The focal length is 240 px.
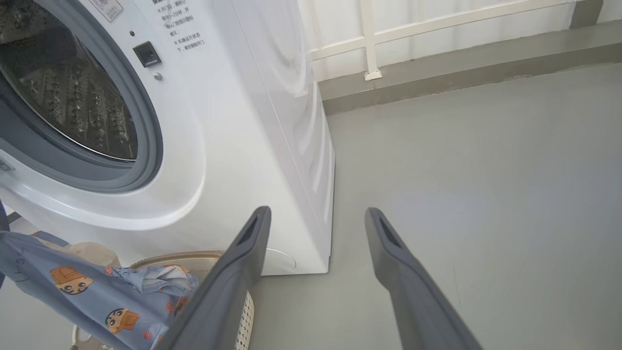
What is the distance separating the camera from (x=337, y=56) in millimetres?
994

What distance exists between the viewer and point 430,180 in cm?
58.8

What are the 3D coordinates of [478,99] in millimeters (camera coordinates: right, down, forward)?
(552, -238, 787)

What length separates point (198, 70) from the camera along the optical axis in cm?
23.5

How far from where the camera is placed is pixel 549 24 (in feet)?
2.849

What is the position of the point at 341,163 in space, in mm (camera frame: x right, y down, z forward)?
(95, -29, 733)

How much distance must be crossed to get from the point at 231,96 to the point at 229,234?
0.809 ft

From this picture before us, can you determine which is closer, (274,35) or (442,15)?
(274,35)

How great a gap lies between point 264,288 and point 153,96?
0.401 m

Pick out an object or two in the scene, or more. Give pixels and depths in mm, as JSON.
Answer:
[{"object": "white railing", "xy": [369, 39], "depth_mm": 887}]

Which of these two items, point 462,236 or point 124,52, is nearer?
point 124,52

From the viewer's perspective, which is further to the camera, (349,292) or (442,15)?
(442,15)

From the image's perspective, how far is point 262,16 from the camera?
0.299 metres

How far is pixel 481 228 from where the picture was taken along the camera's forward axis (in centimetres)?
46.1

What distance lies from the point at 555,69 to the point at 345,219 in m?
0.893

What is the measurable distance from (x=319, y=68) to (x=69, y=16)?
0.906 metres

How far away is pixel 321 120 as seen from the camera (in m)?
0.585

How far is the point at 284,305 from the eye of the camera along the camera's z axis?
0.459 meters
